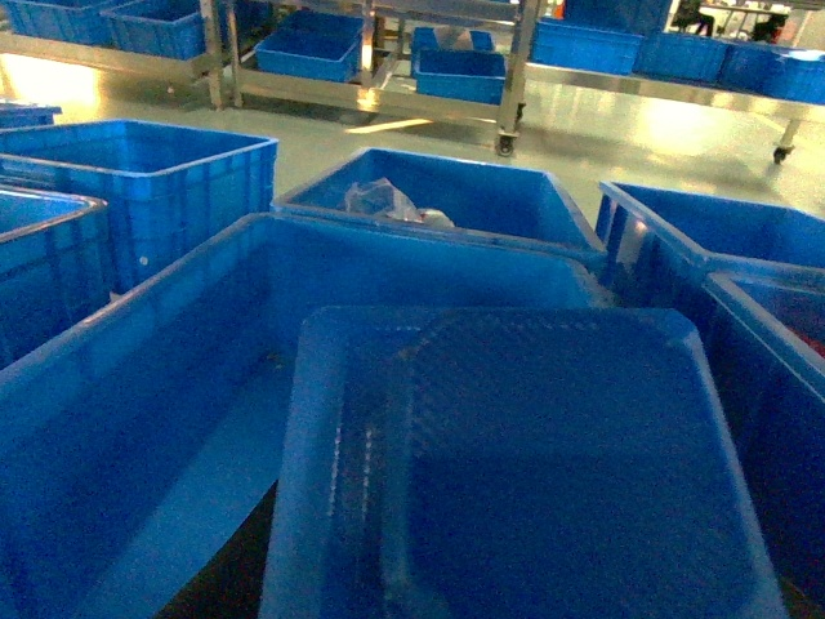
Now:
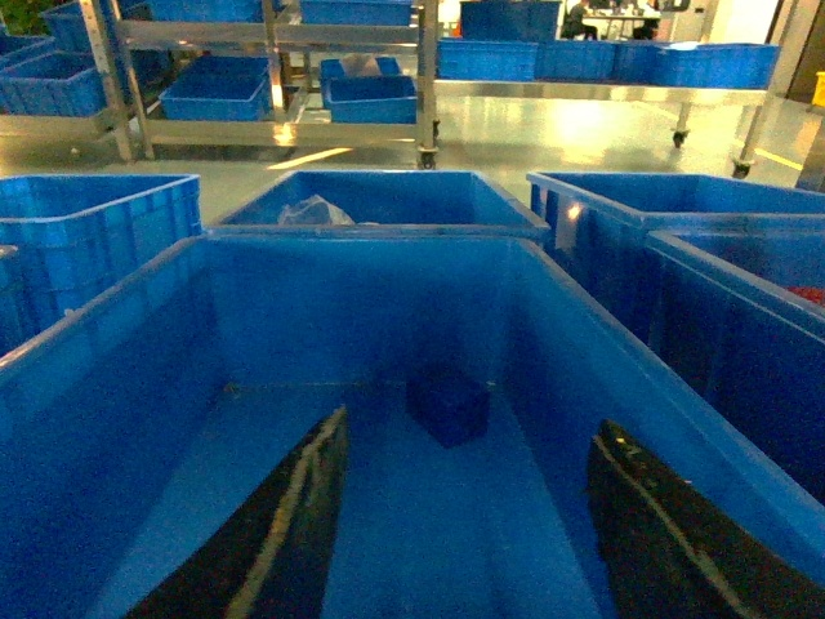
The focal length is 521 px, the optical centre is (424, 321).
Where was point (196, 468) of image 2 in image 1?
[232, 431]
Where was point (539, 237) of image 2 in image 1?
[593, 262]
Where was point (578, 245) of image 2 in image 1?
[638, 263]
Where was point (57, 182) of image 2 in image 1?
[149, 130]
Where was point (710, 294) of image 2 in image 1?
[757, 354]
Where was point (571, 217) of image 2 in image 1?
[638, 232]
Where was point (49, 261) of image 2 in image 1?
[133, 212]
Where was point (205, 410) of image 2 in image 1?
[248, 377]
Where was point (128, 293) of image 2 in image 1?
[192, 268]
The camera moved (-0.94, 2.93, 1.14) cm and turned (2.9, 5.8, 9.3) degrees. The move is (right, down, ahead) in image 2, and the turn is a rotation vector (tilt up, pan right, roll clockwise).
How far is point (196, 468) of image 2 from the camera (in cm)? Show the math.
Match in image 1: (232, 431)
Lens distortion: small
With the camera's turn undone = (232, 431) rotated by (-2.9, -5.8, -9.3) degrees = (191, 500)
Disparity in y = 500 - 468 = 32 px
Pixels from centre = 500 - 321 = 179 px
Depth = (focal length × move down - pixels from centre × move ahead) / disparity = (521 × 2.93 - 179 × 1.14) / 32 = (1526.53 - 204.06) / 32 = 1322.47 / 32 = 41.3 cm
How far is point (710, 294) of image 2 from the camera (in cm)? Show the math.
Match in image 1: (757, 354)
Lens distortion: small
With the camera's turn undone = (757, 354) rotated by (-2.9, -5.8, -9.3) degrees = (691, 331)
Disparity in y = 331 - 294 = 37 px
Pixels from centre = 331 - 321 = 10 px
Depth = (focal length × move down - pixels from centre × move ahead) / disparity = (521 × 2.93 - 10 × 1.14) / 37 = (1526.53 - 11.4) / 37 = 1515.13 / 37 = 40.9 cm
